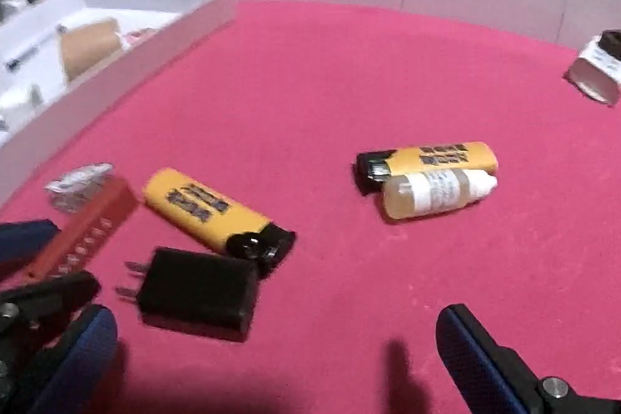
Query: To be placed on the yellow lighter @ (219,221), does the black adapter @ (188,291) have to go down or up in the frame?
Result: up
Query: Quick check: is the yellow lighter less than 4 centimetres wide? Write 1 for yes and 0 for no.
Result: 1
